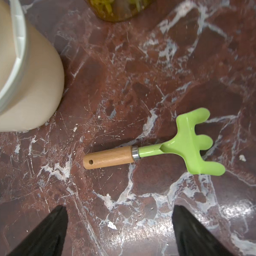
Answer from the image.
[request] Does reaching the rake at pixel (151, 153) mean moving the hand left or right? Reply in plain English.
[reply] Pretty sure it's right.
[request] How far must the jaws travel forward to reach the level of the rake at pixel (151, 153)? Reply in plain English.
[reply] It's 99 millimeters.
